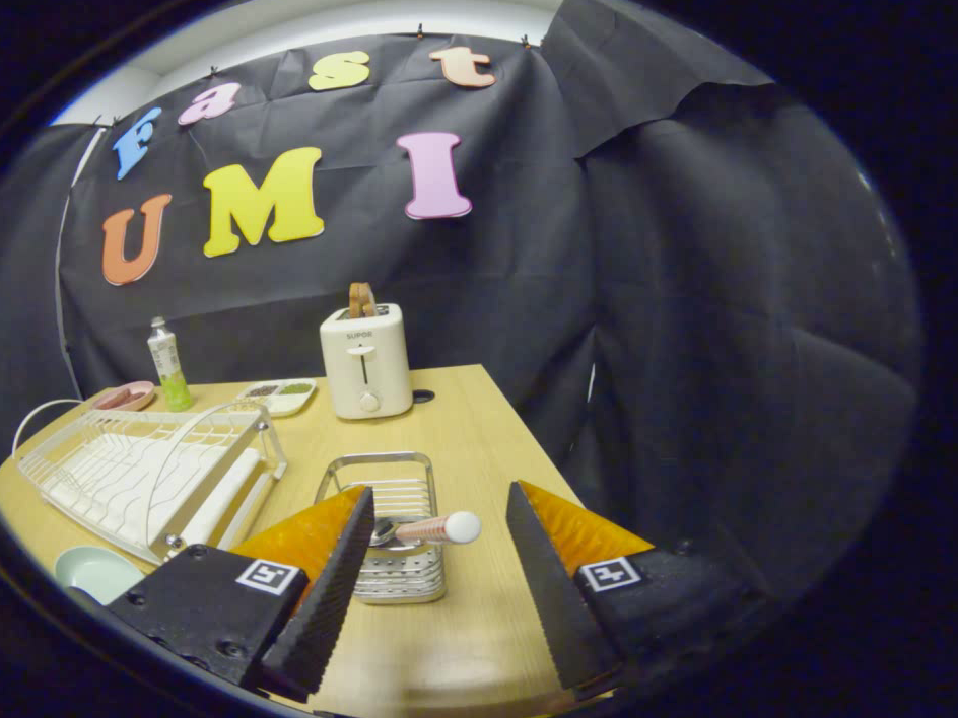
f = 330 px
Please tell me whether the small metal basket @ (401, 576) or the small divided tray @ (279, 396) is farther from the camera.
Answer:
The small divided tray.
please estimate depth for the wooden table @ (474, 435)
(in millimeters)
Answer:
418 mm.
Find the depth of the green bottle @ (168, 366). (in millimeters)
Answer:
477 mm.
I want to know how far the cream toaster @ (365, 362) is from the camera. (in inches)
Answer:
17.6 in.
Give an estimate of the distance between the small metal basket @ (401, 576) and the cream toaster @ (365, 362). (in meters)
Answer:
0.345 m.
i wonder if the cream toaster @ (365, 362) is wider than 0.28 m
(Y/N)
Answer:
N.
